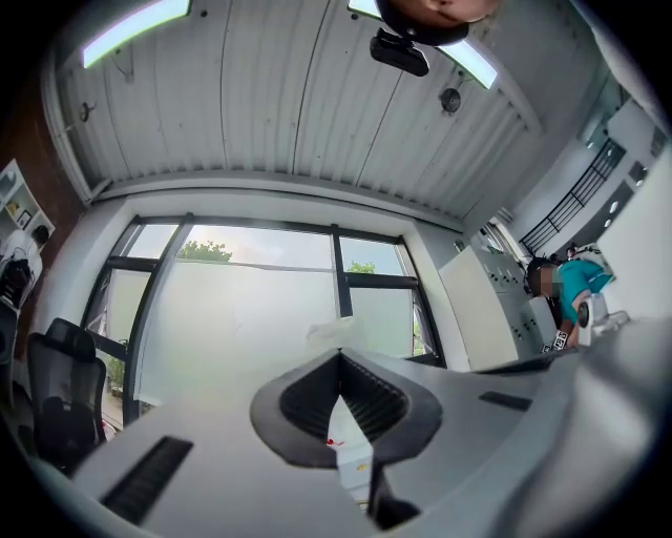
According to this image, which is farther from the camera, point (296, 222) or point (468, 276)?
point (296, 222)

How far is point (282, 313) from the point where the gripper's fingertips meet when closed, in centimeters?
118.0

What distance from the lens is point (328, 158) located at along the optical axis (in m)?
1.378

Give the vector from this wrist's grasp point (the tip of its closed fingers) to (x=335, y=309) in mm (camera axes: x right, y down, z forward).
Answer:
(-8, 286, 1169)

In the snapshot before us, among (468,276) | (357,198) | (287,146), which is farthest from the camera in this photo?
(357,198)

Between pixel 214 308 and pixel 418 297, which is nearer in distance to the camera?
pixel 214 308

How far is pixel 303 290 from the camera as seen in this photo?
132.3cm

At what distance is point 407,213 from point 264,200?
5.409ft

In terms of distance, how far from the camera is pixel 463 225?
2097 millimetres

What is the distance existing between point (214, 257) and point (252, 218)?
58.7cm

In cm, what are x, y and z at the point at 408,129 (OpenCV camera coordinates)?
(70.2, -132.8, 113.5)

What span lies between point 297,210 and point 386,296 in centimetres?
126.1

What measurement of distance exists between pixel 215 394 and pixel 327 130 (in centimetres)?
224.3

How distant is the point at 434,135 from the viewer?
1.148 meters

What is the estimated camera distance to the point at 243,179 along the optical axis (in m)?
1.285

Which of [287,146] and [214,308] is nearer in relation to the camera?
[214,308]

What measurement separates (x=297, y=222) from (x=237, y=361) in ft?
4.706

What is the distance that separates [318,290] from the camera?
135.4 cm

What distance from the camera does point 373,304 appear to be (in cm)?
142.2

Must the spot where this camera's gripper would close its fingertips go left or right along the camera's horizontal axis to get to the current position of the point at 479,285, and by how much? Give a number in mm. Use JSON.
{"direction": "right", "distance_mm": 1062}

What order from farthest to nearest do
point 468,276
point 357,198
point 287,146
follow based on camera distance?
1. point 357,198
2. point 287,146
3. point 468,276

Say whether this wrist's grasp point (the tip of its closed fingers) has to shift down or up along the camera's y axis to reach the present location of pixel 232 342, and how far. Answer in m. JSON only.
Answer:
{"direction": "down", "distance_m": 0.476}

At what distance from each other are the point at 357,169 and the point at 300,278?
127.0cm

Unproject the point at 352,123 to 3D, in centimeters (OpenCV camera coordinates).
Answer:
(14.9, -128.9, 110.3)

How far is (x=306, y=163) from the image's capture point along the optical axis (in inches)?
55.44

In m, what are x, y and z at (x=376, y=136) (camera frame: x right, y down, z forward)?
(0.385, -1.249, 1.203)

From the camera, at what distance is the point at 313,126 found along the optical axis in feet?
3.626
